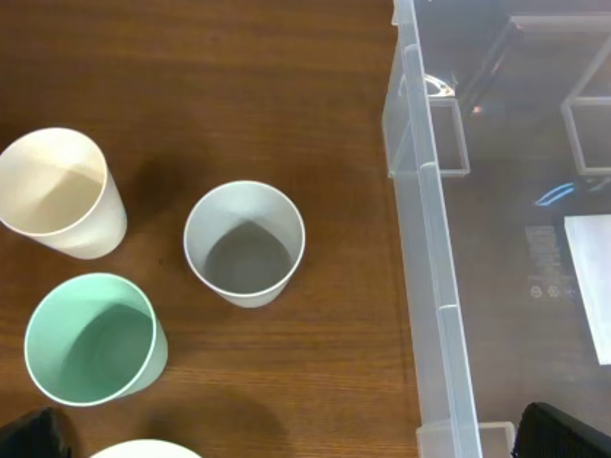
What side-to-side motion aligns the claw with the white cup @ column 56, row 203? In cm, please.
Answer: Probably 18.3cm to the left.
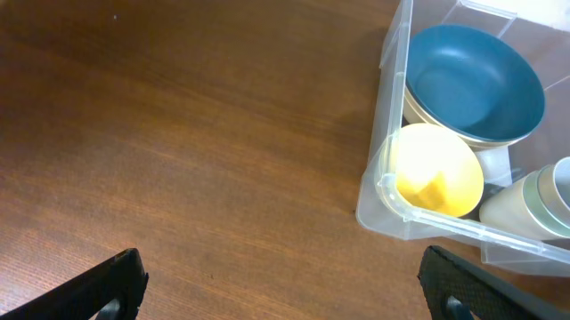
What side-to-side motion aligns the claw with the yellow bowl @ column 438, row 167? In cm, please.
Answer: Probably 20.2cm to the right.
